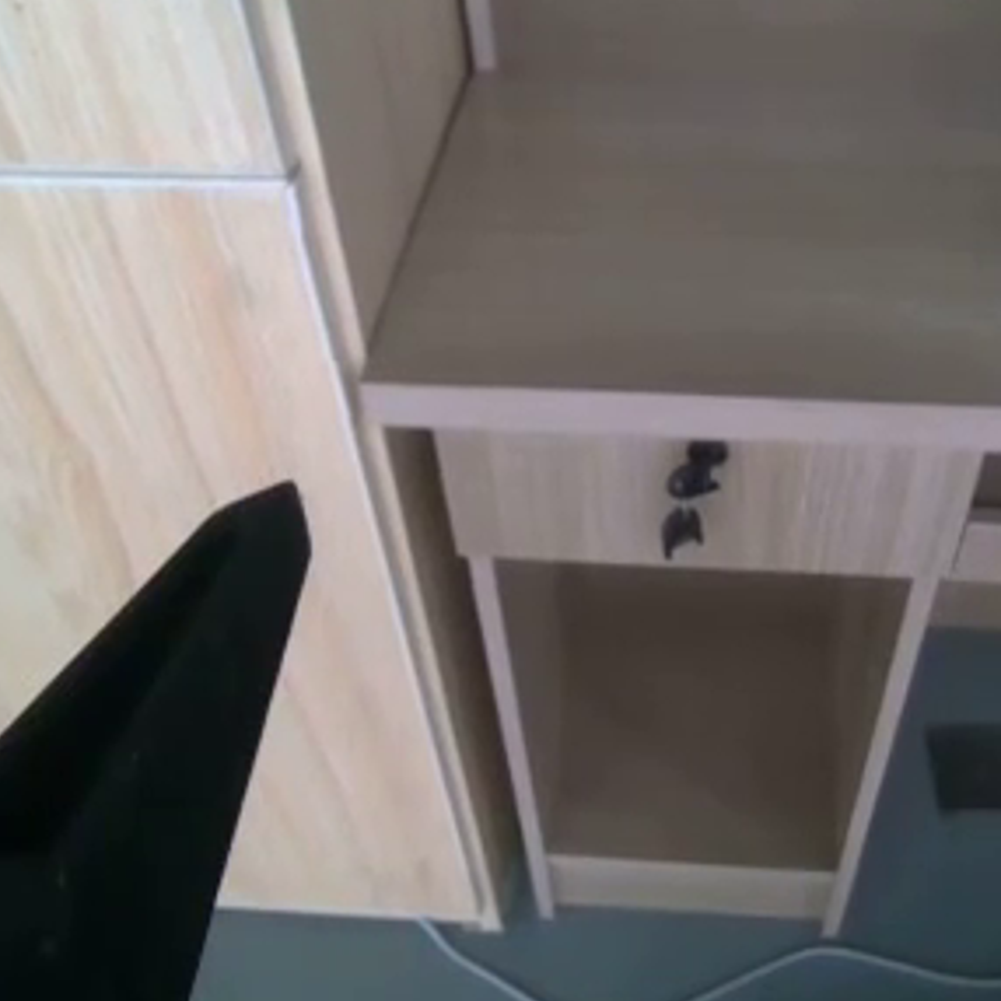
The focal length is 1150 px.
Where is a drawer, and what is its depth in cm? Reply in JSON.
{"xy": [820, 509], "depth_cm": 63.5}
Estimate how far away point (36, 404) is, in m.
0.584
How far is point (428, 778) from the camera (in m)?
0.842
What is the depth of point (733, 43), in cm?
78.4
